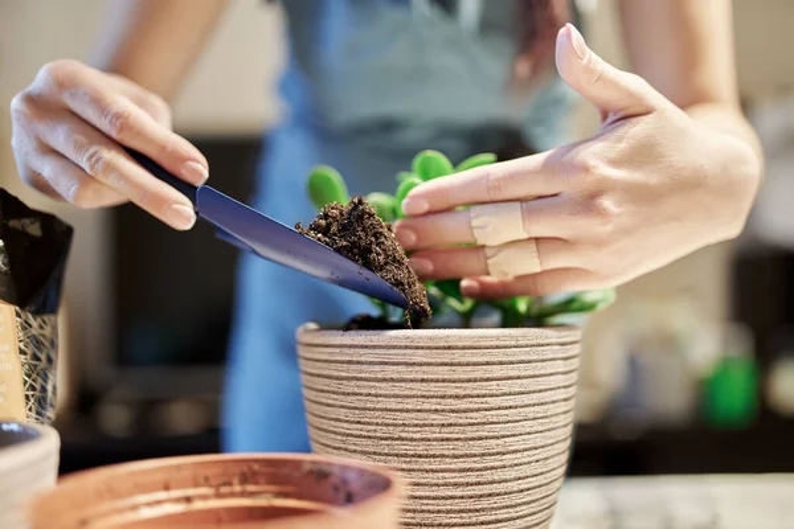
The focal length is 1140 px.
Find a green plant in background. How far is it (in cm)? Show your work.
Location: (450, 290)
Edges: (318, 165), (596, 311)
Span in pixels = √((596 − 318)² + (311 − 165)²) = 314 px
Actual span ≈ 17.4 cm
Distance = focal length × actual span ÷ span in pixels = 1140 × 17.4 ÷ 314 = 63.2 cm
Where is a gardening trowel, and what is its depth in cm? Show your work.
Location: (277, 238)
Edges: (126, 148), (406, 304)
Span in pixels = √((406 − 126)² + (304 − 148)²) = 321 px
Actual span ≈ 15.5 cm
Distance = focal length × actual span ÷ span in pixels = 1140 × 15.5 ÷ 321 = 55.0 cm
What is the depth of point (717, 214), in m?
0.626
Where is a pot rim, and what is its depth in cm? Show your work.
Location: (232, 458)
Edges: (39, 500), (393, 468)
Span in pixels = √((393 − 39)² + (500 − 468)²) = 355 px
Actual span ≈ 13.8 cm
Distance = focal length × actual span ÷ span in pixels = 1140 × 13.8 ÷ 355 = 44.3 cm
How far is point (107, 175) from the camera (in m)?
0.595
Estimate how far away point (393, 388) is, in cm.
53.8
